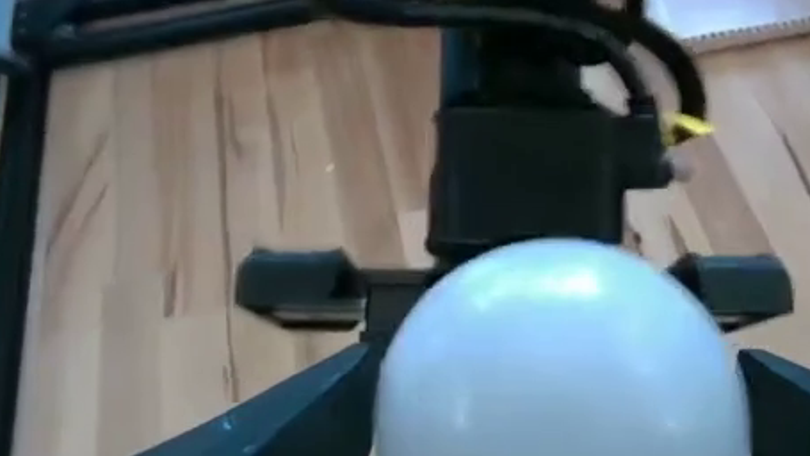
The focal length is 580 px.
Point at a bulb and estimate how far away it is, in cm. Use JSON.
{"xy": [563, 403], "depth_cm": 8.3}
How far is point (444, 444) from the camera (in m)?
0.086
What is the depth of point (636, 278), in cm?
9.1
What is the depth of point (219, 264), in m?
0.427
